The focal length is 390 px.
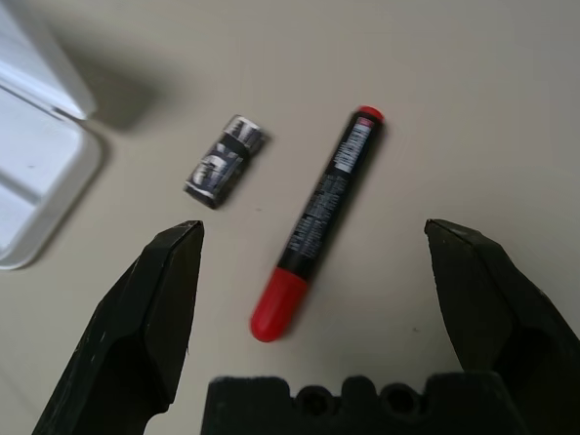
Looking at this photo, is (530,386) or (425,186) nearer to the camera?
(530,386)

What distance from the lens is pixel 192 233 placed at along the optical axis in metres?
0.112

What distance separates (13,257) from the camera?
0.637ft

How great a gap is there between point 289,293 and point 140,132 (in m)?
0.128

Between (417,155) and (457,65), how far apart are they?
5.8 centimetres

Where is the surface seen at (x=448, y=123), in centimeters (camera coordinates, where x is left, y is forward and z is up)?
(-8.2, 19.7, 4.9)

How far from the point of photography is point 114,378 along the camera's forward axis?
0.071 meters

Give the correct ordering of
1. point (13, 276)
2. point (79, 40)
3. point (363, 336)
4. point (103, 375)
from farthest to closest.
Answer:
1. point (79, 40)
2. point (13, 276)
3. point (363, 336)
4. point (103, 375)

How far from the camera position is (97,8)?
0.804 ft

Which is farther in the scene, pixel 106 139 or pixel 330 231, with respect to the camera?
pixel 106 139

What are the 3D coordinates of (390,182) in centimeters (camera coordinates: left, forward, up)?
(-5.0, 19.2, 1.7)

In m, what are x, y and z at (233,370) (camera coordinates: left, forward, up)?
(0.025, 0.174, -0.069)

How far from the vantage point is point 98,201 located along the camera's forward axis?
20.8 centimetres

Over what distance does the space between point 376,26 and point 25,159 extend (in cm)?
21.4

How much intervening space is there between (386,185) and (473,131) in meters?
0.053

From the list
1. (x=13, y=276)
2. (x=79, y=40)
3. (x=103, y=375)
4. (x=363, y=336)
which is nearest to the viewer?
(x=103, y=375)

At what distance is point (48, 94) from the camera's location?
202mm

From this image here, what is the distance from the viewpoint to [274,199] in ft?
0.658

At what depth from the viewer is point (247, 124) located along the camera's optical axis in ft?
0.650

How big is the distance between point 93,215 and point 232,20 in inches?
5.55

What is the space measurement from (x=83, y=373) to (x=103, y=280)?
140 millimetres

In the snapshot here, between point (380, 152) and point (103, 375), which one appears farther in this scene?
point (380, 152)

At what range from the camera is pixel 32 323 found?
0.190 metres
